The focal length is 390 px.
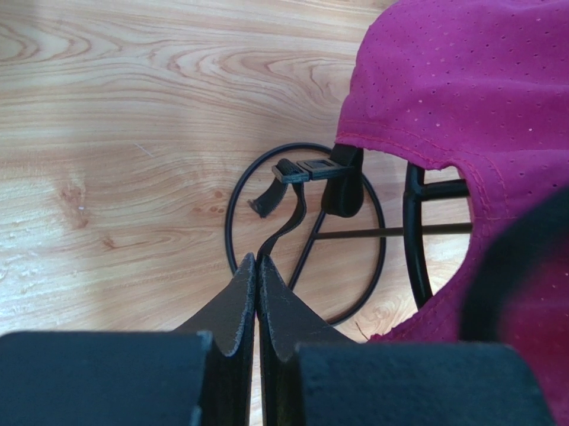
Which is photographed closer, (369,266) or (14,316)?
(14,316)

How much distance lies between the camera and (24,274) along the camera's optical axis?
204 mm

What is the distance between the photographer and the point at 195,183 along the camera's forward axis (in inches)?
10.20

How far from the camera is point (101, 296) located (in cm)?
22.3

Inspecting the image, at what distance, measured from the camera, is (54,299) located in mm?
210

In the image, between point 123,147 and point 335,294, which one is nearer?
point 123,147

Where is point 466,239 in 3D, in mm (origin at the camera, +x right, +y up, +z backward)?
(180, -26, -391)

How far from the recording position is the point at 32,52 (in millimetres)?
218

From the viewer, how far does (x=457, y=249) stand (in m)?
0.382

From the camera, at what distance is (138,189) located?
0.240 meters

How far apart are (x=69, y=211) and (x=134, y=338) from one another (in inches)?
8.59

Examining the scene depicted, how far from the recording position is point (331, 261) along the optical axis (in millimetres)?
308

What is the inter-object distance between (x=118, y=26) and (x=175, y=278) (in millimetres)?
169

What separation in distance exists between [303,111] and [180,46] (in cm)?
10.5

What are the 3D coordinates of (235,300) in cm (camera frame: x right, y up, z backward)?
(-1.3, -2.3, -9.9)

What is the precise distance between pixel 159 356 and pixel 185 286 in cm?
22.6

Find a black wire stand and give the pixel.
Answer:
(231, 213)

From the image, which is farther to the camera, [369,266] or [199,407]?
[369,266]
